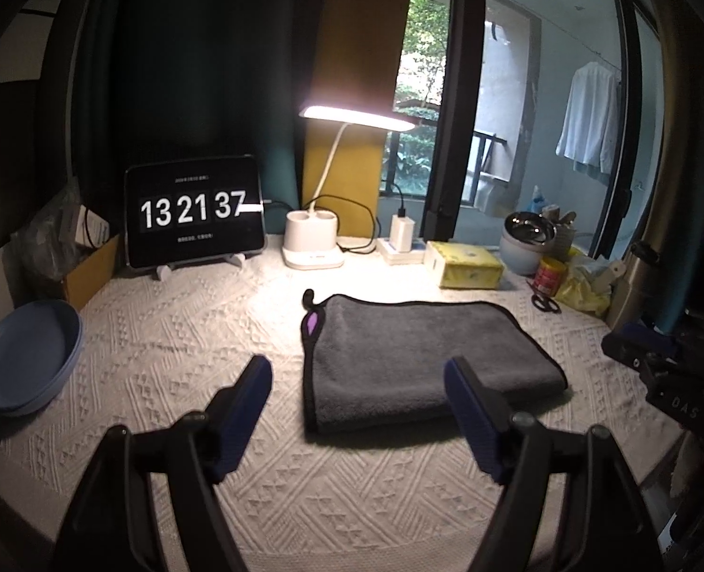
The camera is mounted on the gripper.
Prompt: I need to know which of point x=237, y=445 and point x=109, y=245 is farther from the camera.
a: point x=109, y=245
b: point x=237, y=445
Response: a

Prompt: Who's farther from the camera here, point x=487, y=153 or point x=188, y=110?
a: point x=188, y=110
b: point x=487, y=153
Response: b

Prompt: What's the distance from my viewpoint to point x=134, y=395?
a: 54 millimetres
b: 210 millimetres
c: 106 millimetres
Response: b

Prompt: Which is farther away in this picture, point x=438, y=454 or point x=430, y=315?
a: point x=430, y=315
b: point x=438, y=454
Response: a

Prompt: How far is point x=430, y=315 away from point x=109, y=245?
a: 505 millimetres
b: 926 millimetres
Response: a

